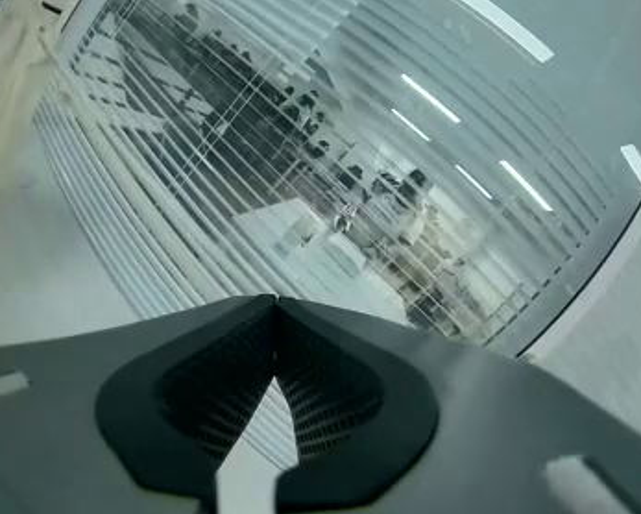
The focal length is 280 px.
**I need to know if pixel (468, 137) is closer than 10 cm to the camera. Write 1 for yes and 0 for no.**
0

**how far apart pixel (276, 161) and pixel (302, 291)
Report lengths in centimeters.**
18.5 cm

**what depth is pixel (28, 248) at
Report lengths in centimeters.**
31.5 cm

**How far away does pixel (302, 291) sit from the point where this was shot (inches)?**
15.8 in

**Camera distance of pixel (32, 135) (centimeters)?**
39.2 cm

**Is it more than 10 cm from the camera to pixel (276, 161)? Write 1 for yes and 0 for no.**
1

